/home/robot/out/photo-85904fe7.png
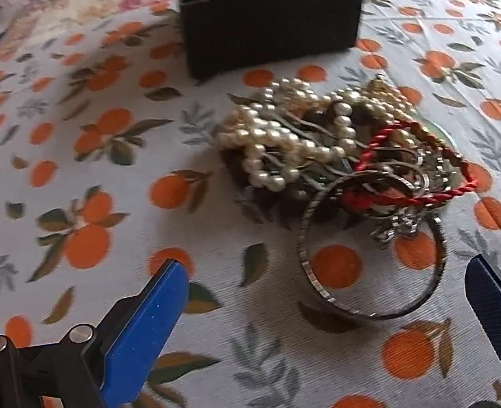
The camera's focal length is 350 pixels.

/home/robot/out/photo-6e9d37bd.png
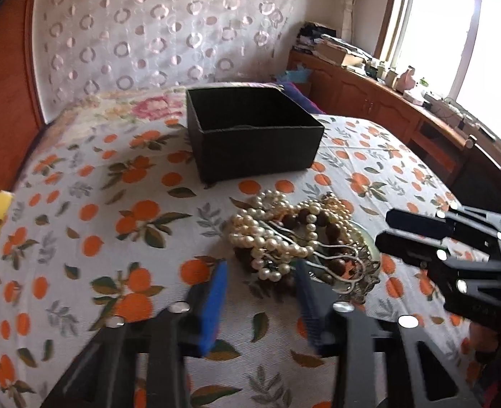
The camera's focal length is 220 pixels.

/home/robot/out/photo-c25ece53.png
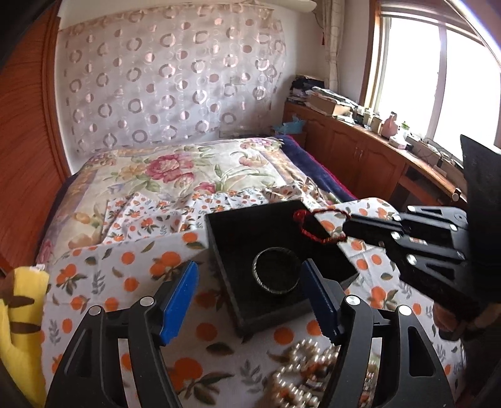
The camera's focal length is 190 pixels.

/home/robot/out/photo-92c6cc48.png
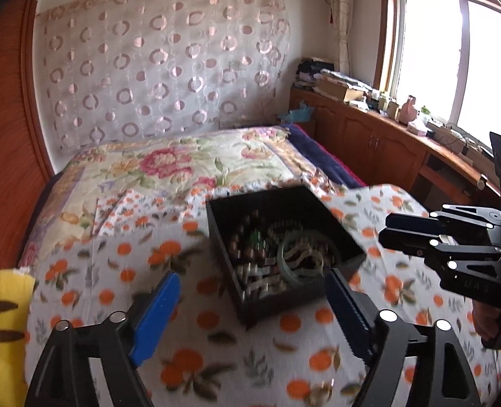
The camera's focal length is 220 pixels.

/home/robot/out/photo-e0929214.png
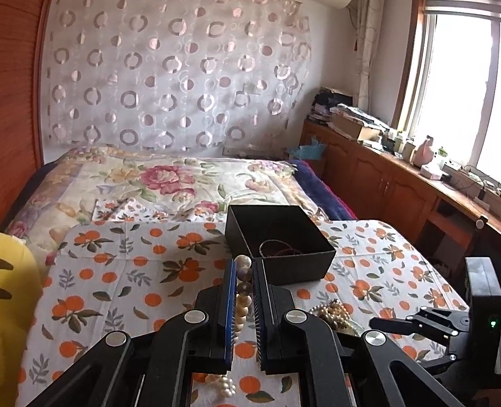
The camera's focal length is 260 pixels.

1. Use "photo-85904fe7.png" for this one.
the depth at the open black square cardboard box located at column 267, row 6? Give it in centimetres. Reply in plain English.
19.2 cm from the camera.
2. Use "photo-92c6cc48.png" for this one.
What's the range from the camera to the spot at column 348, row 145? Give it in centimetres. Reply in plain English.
Around 154.8 cm.
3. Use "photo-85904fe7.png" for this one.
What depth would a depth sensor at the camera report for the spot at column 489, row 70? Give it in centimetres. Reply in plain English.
About 21.8 cm.
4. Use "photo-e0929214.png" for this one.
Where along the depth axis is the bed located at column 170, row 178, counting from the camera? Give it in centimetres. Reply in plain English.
117.6 cm or so.
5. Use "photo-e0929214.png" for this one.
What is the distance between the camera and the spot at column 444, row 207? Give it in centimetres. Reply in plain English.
Approximately 114.7 cm.
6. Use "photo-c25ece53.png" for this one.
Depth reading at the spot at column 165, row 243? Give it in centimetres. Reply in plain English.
24.5 cm, roughly.
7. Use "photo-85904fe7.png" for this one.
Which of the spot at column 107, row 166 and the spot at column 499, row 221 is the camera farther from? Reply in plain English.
Looks like the spot at column 107, row 166.
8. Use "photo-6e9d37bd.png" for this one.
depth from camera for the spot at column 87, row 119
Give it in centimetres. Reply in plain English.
About 79.3 cm.
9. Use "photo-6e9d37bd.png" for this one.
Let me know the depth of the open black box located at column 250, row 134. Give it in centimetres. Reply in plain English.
18.9 cm or so.
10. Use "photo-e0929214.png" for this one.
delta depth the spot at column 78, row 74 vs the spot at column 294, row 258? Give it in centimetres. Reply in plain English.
Close to 118.6 cm.
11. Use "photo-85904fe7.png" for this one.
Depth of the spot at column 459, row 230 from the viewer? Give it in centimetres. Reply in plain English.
I'd estimate 14.6 cm.
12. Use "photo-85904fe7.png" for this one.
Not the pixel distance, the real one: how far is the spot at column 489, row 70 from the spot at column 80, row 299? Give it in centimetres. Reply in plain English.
Looks like 32.5 cm.
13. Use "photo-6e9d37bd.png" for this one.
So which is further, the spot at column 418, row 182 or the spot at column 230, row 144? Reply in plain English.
The spot at column 418, row 182, by depth.
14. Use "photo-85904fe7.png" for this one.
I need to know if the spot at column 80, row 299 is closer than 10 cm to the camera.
No.
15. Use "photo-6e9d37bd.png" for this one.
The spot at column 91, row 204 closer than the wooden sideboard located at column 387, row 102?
Yes.
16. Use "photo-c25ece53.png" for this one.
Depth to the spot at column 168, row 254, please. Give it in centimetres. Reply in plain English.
23.3 cm from the camera.
